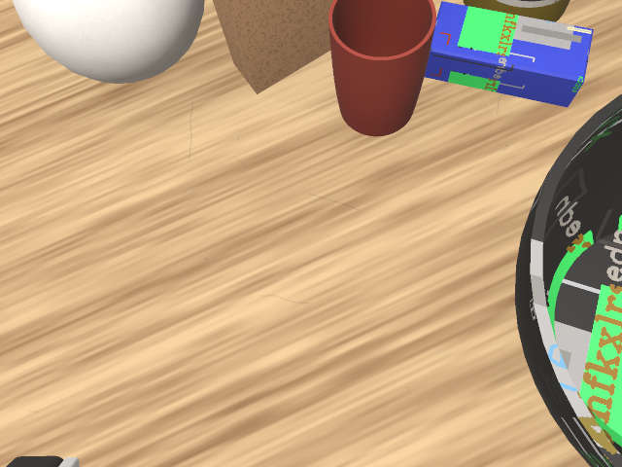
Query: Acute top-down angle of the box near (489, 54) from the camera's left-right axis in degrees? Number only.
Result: 18
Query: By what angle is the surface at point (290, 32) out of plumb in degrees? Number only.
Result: 0
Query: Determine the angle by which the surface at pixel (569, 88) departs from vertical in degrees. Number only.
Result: 0
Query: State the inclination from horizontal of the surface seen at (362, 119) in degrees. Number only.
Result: 86
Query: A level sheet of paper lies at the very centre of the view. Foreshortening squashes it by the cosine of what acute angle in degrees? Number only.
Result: 21
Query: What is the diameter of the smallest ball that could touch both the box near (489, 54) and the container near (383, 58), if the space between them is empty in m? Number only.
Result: 0.005
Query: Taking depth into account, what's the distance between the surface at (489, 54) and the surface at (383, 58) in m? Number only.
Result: 0.055
